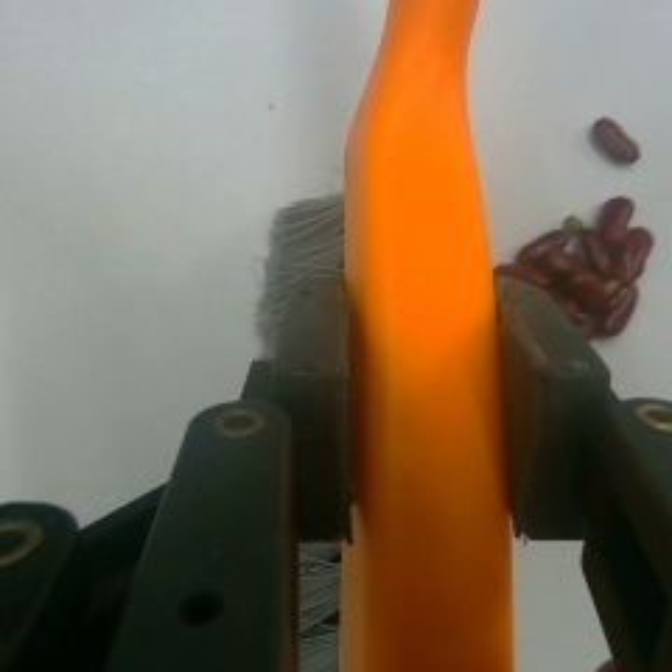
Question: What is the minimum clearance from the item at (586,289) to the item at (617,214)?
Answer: 11 millimetres.

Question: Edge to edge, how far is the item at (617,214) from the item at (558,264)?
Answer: 8 millimetres.

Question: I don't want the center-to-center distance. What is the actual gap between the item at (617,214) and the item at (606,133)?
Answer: 12 millimetres.

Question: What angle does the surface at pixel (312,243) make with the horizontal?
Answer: 5°.

